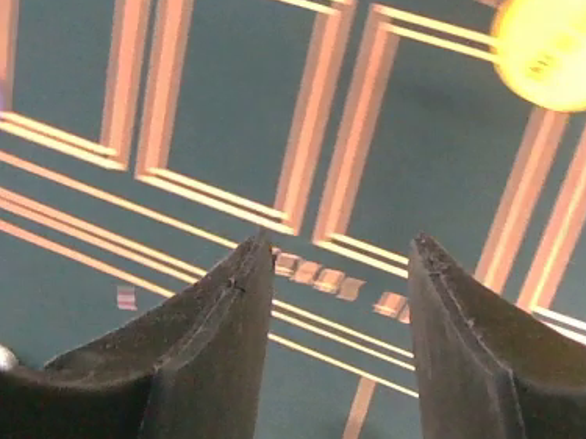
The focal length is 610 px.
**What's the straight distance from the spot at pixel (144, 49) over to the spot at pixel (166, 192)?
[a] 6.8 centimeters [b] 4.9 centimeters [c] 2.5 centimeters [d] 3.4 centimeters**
a

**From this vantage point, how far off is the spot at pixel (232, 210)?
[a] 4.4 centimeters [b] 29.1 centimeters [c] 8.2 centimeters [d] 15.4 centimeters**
b

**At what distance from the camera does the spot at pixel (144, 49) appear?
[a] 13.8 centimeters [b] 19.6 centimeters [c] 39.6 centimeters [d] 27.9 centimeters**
d

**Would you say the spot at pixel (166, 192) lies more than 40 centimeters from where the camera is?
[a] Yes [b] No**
b

